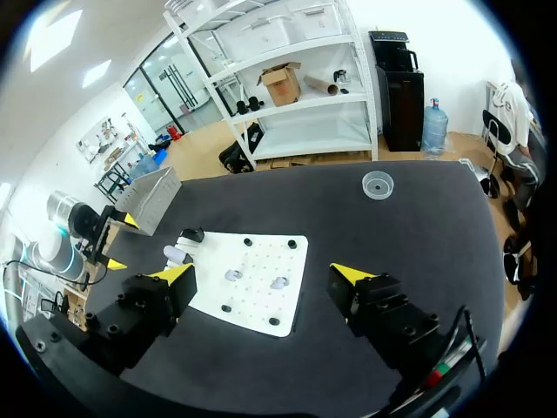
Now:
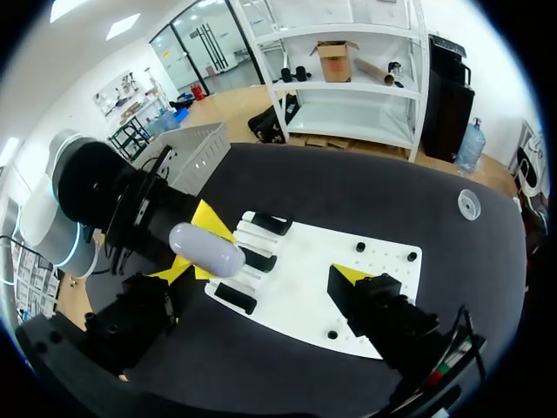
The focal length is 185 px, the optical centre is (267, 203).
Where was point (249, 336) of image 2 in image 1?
[182, 316]
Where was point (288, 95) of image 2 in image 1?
[253, 124]
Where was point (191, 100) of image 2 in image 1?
[169, 141]
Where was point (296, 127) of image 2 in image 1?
[260, 154]
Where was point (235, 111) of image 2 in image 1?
[210, 147]
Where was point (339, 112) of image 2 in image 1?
[299, 131]
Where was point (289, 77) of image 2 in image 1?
[244, 108]
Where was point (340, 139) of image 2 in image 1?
[303, 157]
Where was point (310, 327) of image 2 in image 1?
[214, 306]
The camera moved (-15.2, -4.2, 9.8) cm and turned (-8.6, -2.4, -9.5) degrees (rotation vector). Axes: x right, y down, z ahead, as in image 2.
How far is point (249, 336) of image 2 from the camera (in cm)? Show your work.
Match in image 1: (182, 316)
Lens distortion: too large to triangulate
Estimated depth ≈ 20.3 cm
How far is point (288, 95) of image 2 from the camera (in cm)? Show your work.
Match in image 1: (253, 124)
Lens distortion: too large to triangulate
Estimated depth ≈ 185.2 cm
